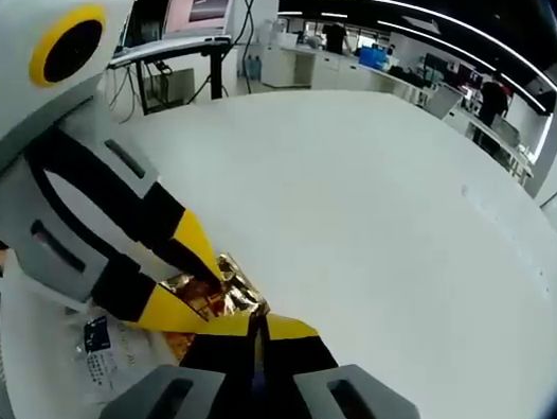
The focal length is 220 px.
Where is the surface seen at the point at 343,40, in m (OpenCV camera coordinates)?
(1.254, -3.050, 3.103)

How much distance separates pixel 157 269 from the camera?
5.28 inches

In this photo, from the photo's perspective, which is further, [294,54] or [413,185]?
[294,54]

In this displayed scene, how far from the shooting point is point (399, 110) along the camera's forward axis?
1.878 ft

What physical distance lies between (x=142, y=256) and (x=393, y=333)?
18.5 centimetres

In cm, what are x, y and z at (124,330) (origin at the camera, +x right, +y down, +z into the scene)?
(-9.2, 7.4, 9.7)

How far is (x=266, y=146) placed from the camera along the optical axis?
0.889 feet

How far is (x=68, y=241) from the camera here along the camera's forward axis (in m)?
0.056

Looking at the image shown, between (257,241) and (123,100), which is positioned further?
(123,100)

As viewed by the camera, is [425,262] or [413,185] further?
[413,185]

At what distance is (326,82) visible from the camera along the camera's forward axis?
236.6 cm

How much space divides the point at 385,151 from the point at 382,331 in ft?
0.906

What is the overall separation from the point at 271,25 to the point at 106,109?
3.819 m

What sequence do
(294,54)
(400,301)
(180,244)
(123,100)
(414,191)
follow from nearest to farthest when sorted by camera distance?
(180,244) → (400,301) → (414,191) → (123,100) → (294,54)

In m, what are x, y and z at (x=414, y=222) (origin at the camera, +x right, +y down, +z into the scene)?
(0.141, 0.012, 0.201)

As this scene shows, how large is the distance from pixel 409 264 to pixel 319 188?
0.113 metres

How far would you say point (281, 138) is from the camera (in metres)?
0.293

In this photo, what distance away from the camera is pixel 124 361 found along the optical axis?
3.29 inches

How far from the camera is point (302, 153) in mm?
268

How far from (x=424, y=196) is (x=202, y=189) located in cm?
25.7

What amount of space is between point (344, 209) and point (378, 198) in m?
0.050

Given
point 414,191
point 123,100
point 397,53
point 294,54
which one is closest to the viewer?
point 414,191

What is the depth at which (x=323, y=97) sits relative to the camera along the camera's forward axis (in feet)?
1.651
